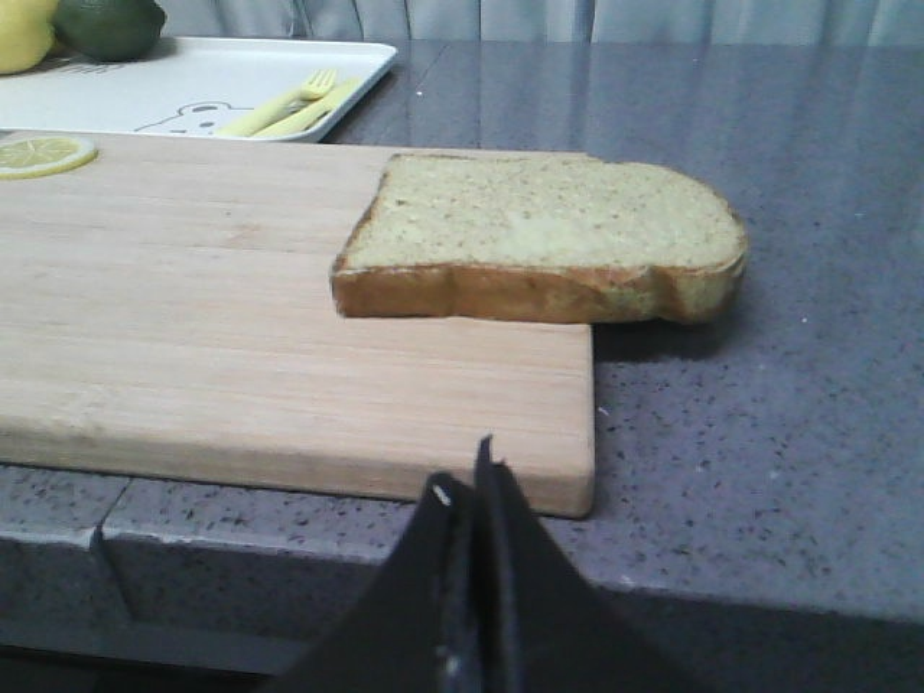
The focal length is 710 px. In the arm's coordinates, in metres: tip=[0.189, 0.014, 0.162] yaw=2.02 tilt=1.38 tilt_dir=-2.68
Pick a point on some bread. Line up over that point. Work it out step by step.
Bread: at (556, 237)
Where the gripper would land: below the image
Error right in the image ≈ 0.032 m
Error up in the image ≈ 0.153 m
Image right, in the arm's axes = (cos(yaw), sin(yaw)) = (cos(2.02), sin(2.02)) = (-0.434, 0.901)
Image up, in the arm's axes = (-sin(yaw), cos(yaw)) = (-0.901, -0.434)
Move = error right · image right + error up · image up = 0.032 · (-0.434, 0.901) + 0.153 · (-0.901, -0.434) = (-0.152, -0.038) m
New position = tip + move = (0.189, 0.014) + (-0.152, -0.038) = (0.037, -0.024) m
Length of the move = √((-0.152)² + (-0.038)²) = 0.157 m
Lined up before the move (within 0.02 m)? 0.157 ≥ 0.02, so no
